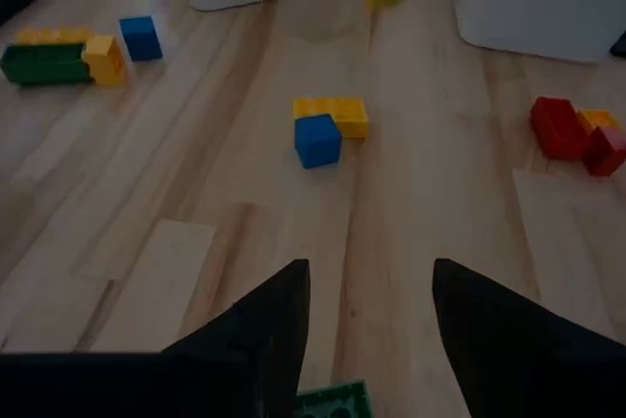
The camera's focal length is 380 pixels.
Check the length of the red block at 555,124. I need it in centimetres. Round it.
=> It's 7 cm long.
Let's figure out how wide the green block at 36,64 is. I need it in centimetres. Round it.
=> About 3 cm, judging by the image.
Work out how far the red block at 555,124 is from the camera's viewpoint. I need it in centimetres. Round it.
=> Around 34 cm.
